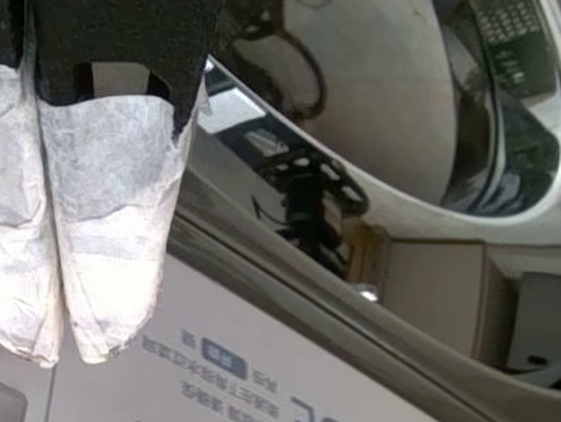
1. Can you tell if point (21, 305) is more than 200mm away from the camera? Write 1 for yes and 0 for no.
0
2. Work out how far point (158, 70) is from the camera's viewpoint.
89mm
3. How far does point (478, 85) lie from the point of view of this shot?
537mm
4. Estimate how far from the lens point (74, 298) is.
118mm
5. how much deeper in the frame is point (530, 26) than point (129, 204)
442mm
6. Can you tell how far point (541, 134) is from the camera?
504mm
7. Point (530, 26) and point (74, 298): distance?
473mm
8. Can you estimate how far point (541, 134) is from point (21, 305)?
427mm
